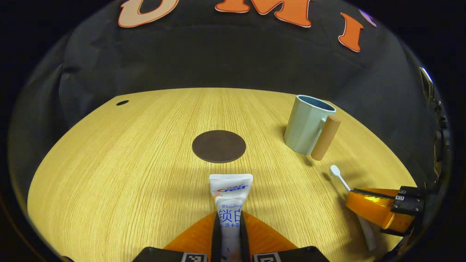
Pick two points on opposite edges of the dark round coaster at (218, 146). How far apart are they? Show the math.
Real span ≈ 9.6 cm
Opposite edges: (192, 146), (246, 146)
Apparent span = 246 − 192 = 54 px
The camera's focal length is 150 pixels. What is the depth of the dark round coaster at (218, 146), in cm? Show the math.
Distance from the camera = focal length × real span / apparent span = 150 × 9.6 / 54 = 26.7 cm
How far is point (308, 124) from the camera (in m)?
0.211
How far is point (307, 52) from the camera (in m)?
0.443
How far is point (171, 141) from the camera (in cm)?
26.8
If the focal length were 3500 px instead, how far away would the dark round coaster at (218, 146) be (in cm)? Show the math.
Distance from the camera = focal length × real span / apparent span = 3500 × 9.6 / 54 = 622.2 cm
